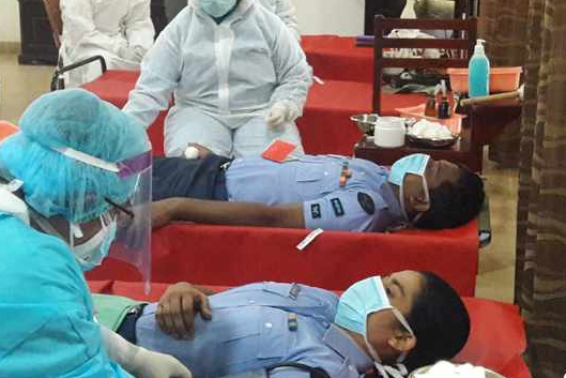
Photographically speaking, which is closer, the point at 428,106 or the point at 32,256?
the point at 32,256

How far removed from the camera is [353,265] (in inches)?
88.0

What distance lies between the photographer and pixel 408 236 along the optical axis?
2.22m

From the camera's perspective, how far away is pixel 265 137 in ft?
9.49

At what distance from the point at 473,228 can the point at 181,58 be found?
1.26 metres

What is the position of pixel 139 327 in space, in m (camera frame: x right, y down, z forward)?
(-0.31, 0.30, 1.70)

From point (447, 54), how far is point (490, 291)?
1410 mm

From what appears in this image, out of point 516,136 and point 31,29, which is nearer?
point 516,136

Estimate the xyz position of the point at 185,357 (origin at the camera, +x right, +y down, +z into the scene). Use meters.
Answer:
(-0.21, 0.36, 1.65)

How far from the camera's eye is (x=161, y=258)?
7.52 ft

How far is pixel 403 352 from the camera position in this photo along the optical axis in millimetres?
1692

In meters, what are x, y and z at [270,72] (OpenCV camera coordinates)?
(-0.05, -0.45, 2.99)

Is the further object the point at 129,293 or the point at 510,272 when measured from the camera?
the point at 510,272

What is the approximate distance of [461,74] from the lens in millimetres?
3117

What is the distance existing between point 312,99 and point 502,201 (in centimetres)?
102

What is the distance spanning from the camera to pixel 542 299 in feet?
6.37

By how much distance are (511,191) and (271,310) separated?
2437 millimetres

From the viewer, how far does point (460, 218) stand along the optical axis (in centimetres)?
233

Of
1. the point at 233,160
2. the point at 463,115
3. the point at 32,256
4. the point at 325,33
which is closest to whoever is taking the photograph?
the point at 32,256

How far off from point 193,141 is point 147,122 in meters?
0.21

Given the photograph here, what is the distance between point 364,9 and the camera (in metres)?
5.84

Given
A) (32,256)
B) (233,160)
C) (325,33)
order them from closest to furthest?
(32,256) → (233,160) → (325,33)

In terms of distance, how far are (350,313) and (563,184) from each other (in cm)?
59
